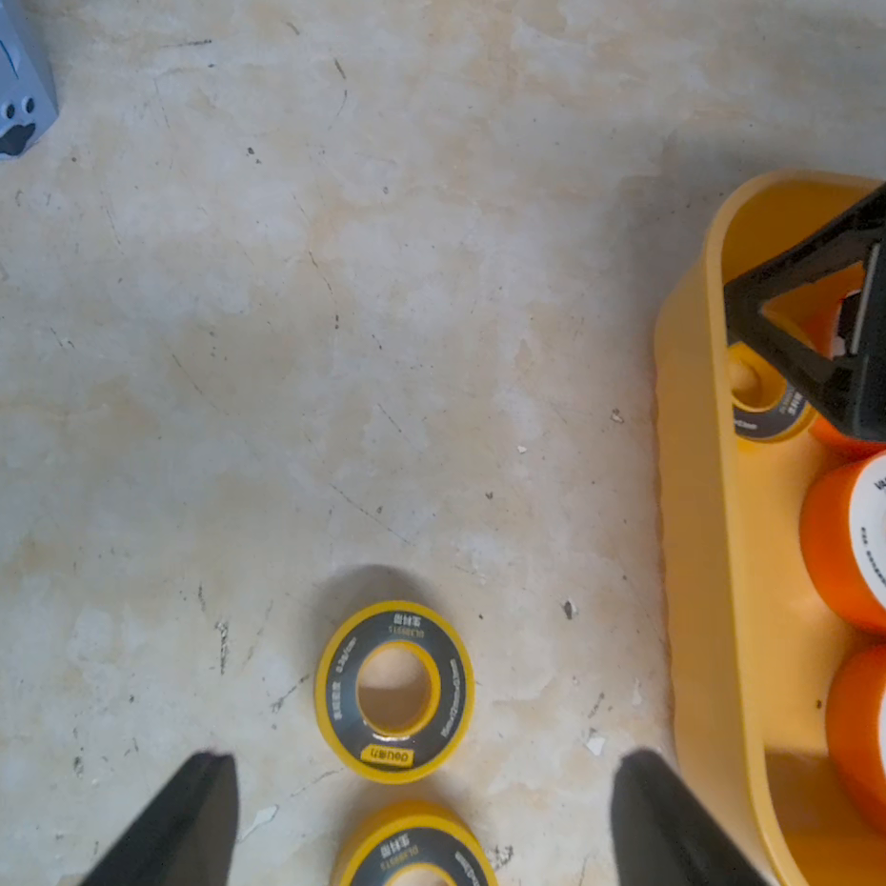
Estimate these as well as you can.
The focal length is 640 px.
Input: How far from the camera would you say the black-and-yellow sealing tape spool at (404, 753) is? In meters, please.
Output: It's about 0.211 meters away.
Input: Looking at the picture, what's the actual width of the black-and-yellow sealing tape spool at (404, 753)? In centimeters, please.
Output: It measures about 5.2 centimeters.
